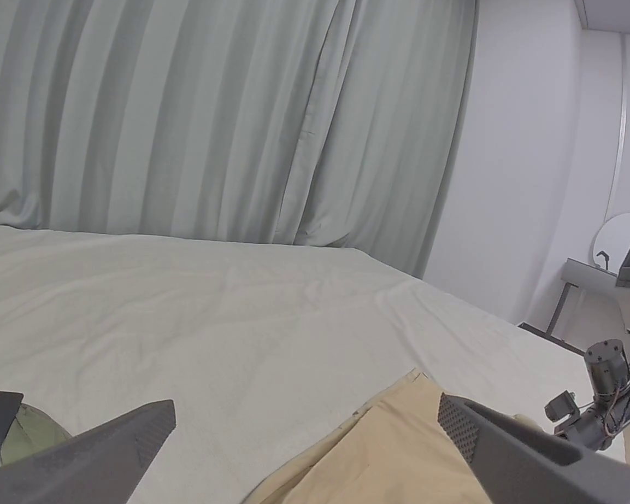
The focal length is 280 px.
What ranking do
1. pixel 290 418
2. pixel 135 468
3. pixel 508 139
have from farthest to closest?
1. pixel 508 139
2. pixel 290 418
3. pixel 135 468

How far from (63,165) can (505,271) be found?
252.7cm

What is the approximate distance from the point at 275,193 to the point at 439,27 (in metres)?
1.662

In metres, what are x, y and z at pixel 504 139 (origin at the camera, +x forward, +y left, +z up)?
(1.783, -1.386, 0.824)

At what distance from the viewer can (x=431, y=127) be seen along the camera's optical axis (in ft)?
5.983

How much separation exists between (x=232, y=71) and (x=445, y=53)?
5.227ft

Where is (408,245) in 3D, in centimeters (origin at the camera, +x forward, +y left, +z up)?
(208.3, -70.1, 5.0)

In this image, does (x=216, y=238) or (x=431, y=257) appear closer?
(x=216, y=238)

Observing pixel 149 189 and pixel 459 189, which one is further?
pixel 459 189

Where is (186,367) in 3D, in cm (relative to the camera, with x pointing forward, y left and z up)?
(39.2, 19.7, -17.7)

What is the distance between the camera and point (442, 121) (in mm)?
1861

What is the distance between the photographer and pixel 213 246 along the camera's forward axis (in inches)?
42.07

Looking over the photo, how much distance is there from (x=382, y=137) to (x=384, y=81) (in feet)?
1.065

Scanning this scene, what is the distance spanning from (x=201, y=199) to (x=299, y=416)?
1.002 m

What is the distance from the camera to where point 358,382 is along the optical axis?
46.5 centimetres

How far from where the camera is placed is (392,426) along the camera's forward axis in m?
0.340

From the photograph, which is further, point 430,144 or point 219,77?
point 430,144

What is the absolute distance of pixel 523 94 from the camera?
1653 mm

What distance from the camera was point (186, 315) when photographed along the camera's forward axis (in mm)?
536

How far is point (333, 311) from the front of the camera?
2.447 feet

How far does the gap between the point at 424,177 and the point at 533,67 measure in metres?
1.246

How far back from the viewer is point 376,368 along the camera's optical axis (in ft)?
1.716

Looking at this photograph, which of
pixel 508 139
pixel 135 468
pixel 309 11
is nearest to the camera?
pixel 135 468
